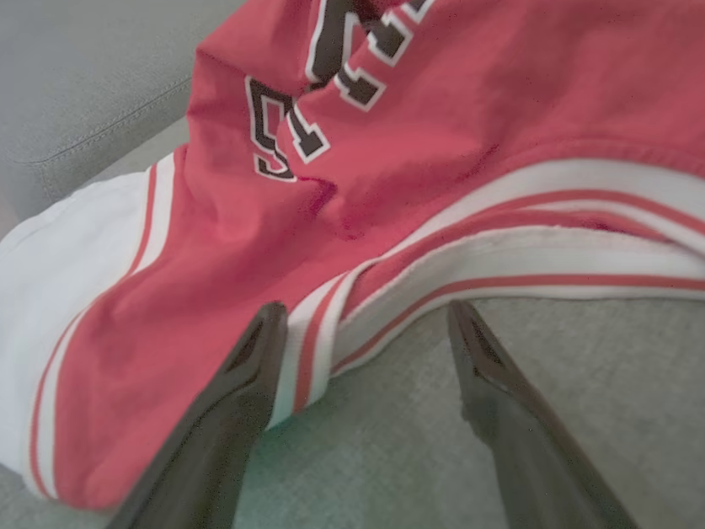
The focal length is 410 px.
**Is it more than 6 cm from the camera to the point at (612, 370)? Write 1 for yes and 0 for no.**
1

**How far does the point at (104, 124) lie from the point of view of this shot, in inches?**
~17.1 in

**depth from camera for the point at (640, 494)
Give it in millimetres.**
~92 mm

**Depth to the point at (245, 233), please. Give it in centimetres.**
~14.4 cm

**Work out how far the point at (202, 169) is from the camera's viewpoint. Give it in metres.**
~0.170 m

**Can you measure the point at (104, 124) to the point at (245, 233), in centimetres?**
~38.9 cm

